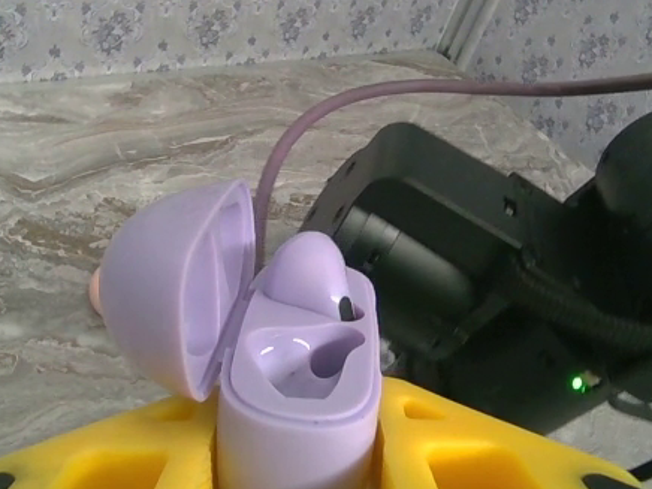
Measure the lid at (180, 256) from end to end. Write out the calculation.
Real span ≈ 2.8 cm
Edge pixels: (139, 372), (206, 186)
Span in pixels = sqrt((206 - 139)^2 + (372 - 186)^2) = 198 px
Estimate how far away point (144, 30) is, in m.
0.619
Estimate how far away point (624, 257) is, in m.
0.177
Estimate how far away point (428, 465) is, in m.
0.069
